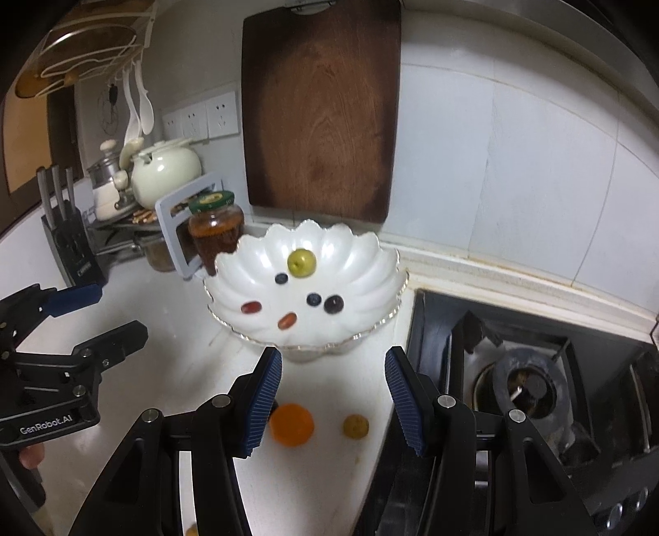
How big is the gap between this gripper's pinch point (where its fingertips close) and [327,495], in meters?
0.168

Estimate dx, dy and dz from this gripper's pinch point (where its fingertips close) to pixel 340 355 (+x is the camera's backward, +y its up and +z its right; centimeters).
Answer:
(-18.4, -5.3, 0.8)

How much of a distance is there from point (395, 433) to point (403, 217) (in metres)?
0.331

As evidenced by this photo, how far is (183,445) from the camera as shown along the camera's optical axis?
6.0cm

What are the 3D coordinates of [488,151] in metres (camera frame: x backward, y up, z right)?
(-0.292, 0.198, 0.234)

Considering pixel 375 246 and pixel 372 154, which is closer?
pixel 372 154

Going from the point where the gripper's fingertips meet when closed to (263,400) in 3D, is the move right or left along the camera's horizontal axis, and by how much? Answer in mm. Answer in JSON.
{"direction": "left", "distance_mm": 27}

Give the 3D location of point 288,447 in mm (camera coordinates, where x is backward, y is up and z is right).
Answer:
(-218, -166, -45)

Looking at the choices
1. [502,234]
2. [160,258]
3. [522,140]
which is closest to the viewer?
[522,140]

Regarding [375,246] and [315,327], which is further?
[375,246]

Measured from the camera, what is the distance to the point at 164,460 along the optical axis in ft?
0.160

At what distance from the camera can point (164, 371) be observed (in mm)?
278

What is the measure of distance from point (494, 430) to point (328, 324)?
0.289 meters

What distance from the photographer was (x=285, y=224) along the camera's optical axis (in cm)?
50.7

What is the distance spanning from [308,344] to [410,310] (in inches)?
6.42

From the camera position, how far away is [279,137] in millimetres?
367

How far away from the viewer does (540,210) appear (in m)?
0.303

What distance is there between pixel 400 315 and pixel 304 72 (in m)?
0.403

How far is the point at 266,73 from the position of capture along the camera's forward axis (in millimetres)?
299

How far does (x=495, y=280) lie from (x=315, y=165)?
37.2 centimetres

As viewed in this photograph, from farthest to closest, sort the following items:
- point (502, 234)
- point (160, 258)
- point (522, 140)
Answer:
point (160, 258) → point (502, 234) → point (522, 140)

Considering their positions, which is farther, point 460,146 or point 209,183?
point 209,183

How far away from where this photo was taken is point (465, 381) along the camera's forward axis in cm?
26.0

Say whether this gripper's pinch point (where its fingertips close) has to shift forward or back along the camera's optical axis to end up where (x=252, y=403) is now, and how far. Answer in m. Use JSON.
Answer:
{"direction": "back", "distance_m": 0.052}

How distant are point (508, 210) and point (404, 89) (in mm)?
251

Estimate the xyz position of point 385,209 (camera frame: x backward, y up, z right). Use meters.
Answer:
(-0.378, 0.116, 0.082)

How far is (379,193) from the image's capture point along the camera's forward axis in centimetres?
36.6
